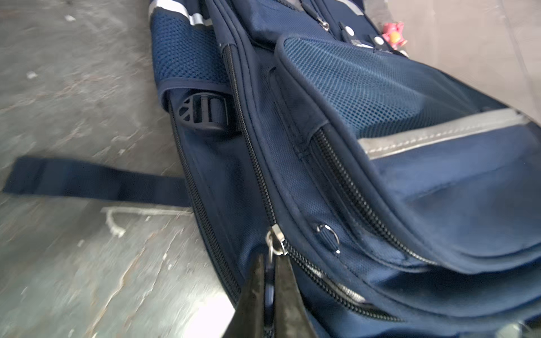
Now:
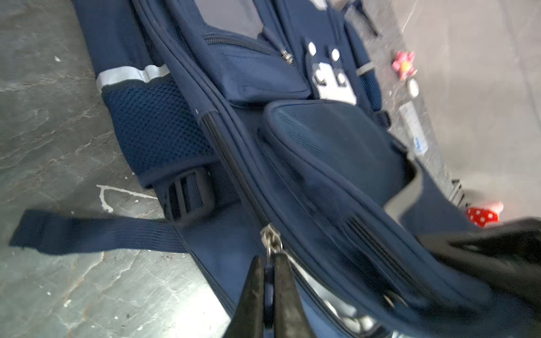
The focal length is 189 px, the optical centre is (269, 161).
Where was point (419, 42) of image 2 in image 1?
[404, 11]
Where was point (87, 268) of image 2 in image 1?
[107, 299]
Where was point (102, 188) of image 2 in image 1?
[108, 211]
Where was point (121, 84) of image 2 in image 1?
moved
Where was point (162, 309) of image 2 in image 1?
[192, 324]
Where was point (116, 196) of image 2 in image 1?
[125, 218]
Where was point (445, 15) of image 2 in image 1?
out of view
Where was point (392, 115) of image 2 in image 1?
hidden
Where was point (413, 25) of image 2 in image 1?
out of view
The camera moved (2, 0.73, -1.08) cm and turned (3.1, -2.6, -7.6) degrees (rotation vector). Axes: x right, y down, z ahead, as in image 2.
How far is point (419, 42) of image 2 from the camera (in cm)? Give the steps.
Match in image 1: (404, 11)
Lens distortion: small, but non-square pixels can throw off triangulation
Depth ≈ 57.2 cm
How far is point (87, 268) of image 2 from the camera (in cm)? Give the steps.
Match in image 1: (107, 299)
Lens distortion: small, but non-square pixels can throw off triangulation
Depth ≈ 15.6 cm
